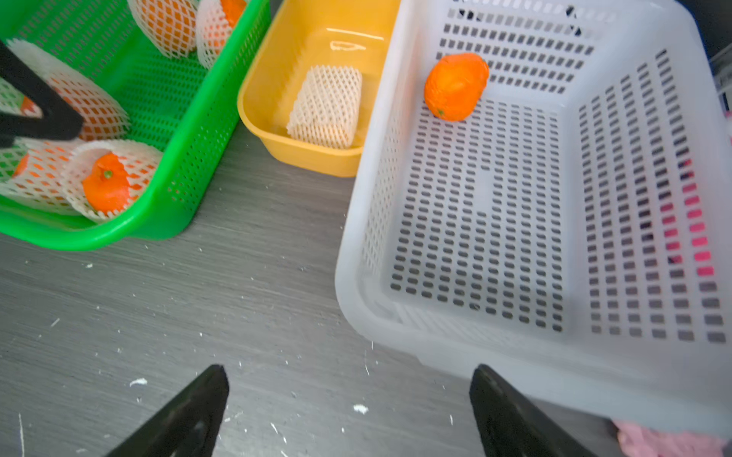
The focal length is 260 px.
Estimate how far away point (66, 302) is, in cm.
27.1
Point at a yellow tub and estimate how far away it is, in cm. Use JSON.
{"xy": [321, 32], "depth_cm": 37.2}
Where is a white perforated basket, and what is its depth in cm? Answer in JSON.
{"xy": [537, 246], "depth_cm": 27.3}
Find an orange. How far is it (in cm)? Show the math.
Position in the image: (456, 83)
Edges: (430, 72), (480, 97)
Size in the image = sqrt((480 - 430)**2 + (97 - 72)**2) = 56 px
True size ~ 6.0 cm
Depth = focal length * true size / size in the image = 260 * 6.0 / 56 = 27.9 cm
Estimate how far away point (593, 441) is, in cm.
22.0
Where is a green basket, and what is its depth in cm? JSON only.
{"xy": [179, 103], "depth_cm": 34.2}
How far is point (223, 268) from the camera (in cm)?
27.8
